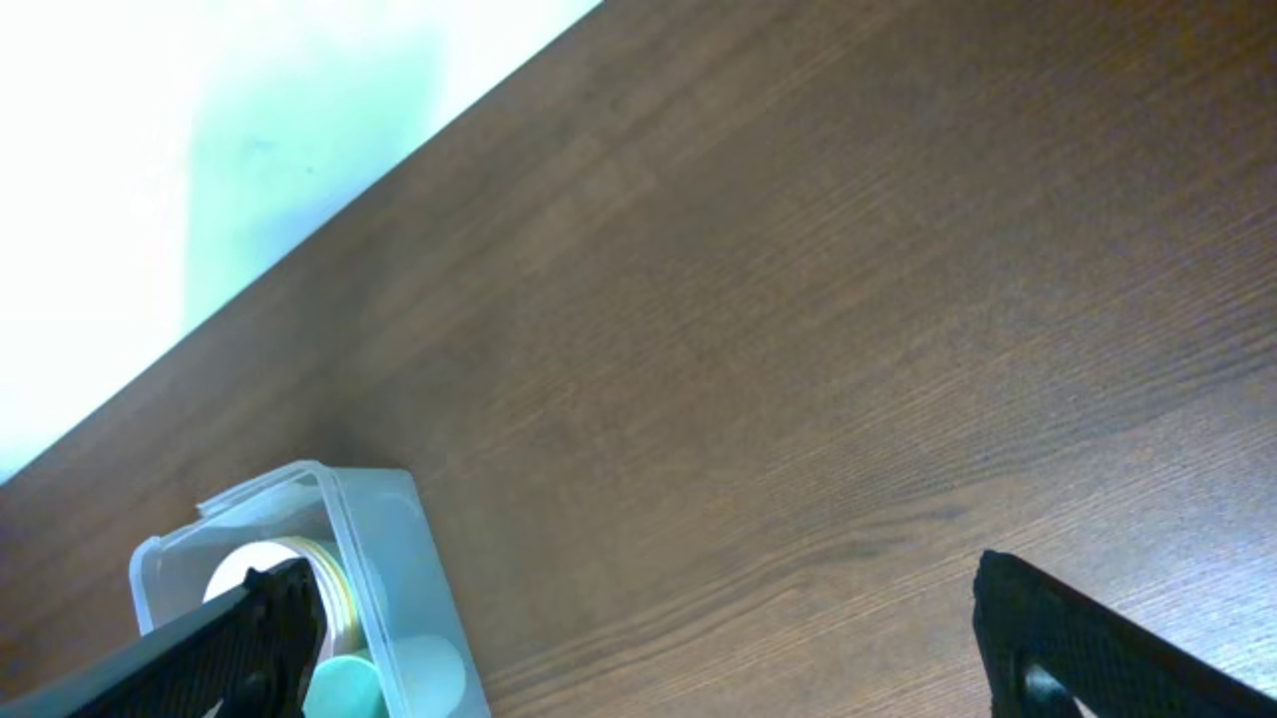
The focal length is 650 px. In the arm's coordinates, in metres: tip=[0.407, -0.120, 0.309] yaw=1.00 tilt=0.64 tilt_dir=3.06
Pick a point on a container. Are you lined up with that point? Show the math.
Container: pixel (352, 507)
Spot straight below the gripper: (808, 478)
Error right in the image: about -0.268 m
Error up in the image: about -0.021 m
Image right, in the arm's axes = (cos(yaw), sin(yaw)) = (cos(1.00), sin(1.00)) = (0.540, 0.841)
Image up, in the arm's axes = (-sin(yaw), cos(yaw)) = (-0.841, 0.540)
Move = error right * image right + error up * image up = -0.268 * (0.540, 0.841) + (-0.021) * (-0.841, 0.540) = (-0.127, -0.237) m
Goal = tip + move = (0.407, -0.120) + (-0.127, -0.237) = (0.280, -0.357) m
Length of the move = sqrt((-0.127)^2 + (-0.237)^2) = 0.269 m
Lined up (within 0.02 m)? 0.269 >= 0.02, so no
